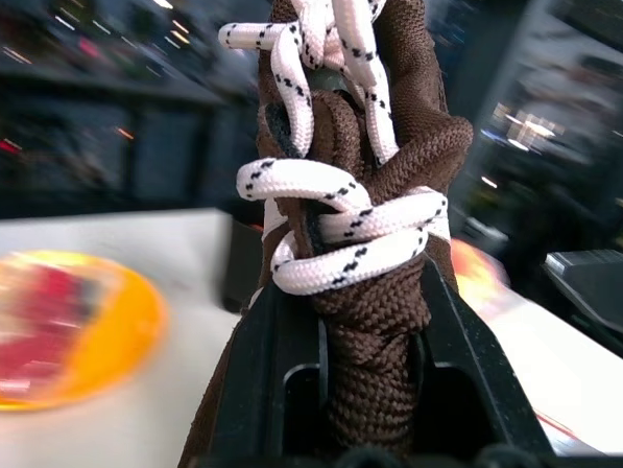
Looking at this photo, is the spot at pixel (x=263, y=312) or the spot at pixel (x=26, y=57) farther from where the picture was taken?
the spot at pixel (x=26, y=57)
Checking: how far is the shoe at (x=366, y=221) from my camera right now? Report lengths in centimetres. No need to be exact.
about 6 centimetres
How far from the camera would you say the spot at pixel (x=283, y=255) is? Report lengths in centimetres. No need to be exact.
about 7 centimetres
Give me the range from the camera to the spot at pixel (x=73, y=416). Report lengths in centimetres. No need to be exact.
about 28 centimetres
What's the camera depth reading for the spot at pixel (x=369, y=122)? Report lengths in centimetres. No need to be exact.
about 7 centimetres
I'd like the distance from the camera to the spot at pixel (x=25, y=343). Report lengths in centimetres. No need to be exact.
about 29 centimetres
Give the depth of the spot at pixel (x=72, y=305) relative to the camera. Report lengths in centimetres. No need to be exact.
about 33 centimetres
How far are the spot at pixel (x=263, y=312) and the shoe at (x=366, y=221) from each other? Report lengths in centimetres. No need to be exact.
about 2 centimetres
